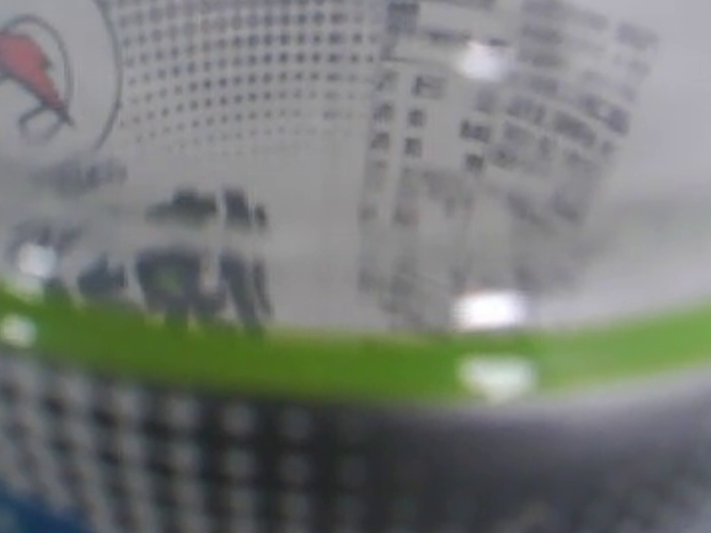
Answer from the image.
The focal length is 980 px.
[request] How far from the surface at [669, 7] is the surface at [689, 153]? Say it as you would aloud.
[reply] five centimetres
[request] What's the distance to the surface at [633, 223] from the camera position? Say it as you would aloud.
[reply] twenty-three centimetres
[request] How much distance separates the camera from the surface at [703, 171]? Say it as you would aloud.
[reply] twenty-four centimetres
